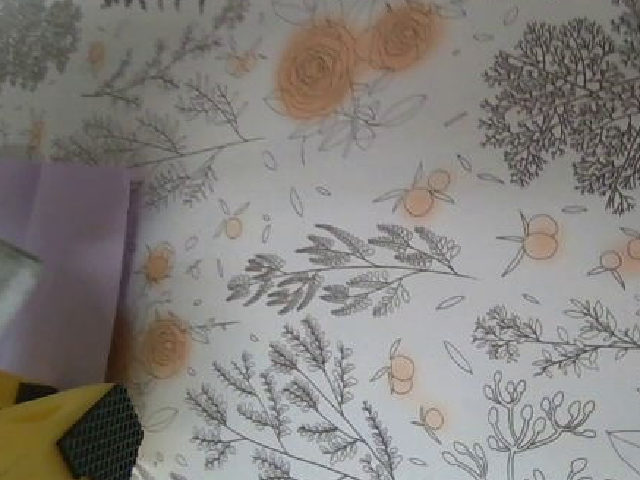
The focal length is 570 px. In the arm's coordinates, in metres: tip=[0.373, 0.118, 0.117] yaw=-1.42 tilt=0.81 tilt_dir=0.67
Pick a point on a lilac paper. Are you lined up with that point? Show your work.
Lilac paper: at (57, 211)
Spot straight below the gripper: (549, 365)
Error right in the picture: about -0.248 m
Error up in the picture: about 0.076 m
Picture right, in the arm's axes = (cos(yaw), sin(yaw)) = (cos(-1.42), sin(-1.42)) = (0.150, -0.989)
Picture up, in the arm's axes = (-sin(yaw), cos(yaw)) = (0.989, 0.150)
Move = error right * picture right + error up * picture up = -0.248 * (0.150, -0.989) + 0.076 * (0.989, 0.150) = (0.038, 0.257) m
New position = tip + move = (0.373, 0.118) + (0.038, 0.257) = (0.411, 0.375) m
Distance to move = sqrt(0.038^2 + 0.257^2) = 0.260 m
Lined up (within 0.02 m)? 0.260 >= 0.02, so no
